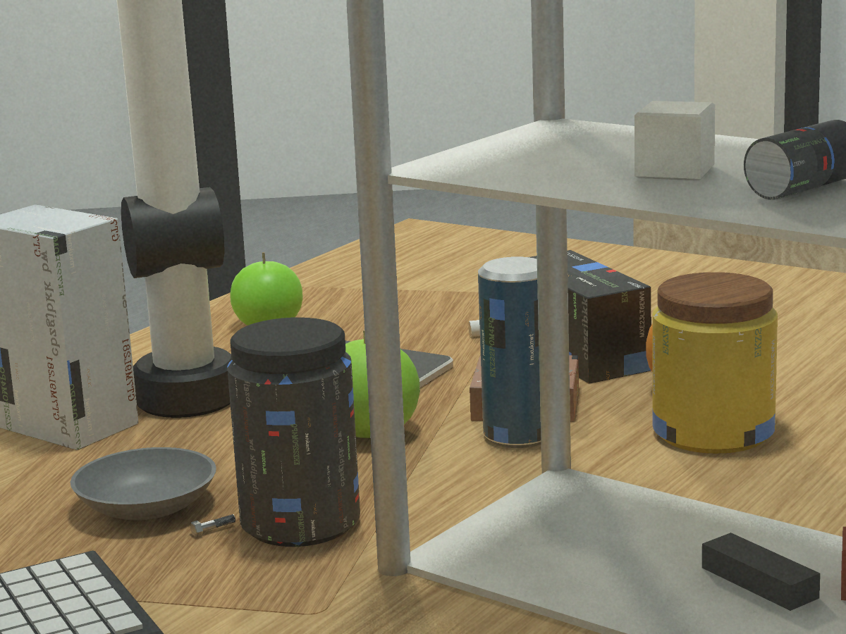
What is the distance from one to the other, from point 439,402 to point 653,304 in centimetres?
30.8

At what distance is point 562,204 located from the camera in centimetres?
92.7

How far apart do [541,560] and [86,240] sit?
432mm

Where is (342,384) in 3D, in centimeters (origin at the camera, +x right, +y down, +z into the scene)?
(-5.1, 4.3, 109.9)

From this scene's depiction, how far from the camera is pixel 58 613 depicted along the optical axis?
1012 millimetres

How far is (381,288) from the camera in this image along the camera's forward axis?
1015 millimetres

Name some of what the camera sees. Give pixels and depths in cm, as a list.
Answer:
- bowl (144, 482): 121.7 cm
- jar (294, 431): 108.7 cm

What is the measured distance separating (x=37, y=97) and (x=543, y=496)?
3.77 metres

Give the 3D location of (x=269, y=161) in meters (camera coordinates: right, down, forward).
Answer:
(-0.429, -0.434, 4.791)

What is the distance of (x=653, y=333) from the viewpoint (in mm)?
1248

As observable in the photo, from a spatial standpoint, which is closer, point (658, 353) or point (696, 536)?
point (696, 536)

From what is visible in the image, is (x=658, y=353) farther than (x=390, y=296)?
Yes

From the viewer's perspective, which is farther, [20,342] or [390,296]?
[20,342]

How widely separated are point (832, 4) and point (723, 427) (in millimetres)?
3787

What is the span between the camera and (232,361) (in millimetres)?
1114

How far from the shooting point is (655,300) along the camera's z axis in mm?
1594

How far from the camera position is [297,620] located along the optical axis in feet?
3.35

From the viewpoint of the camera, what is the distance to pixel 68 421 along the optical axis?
129.2cm
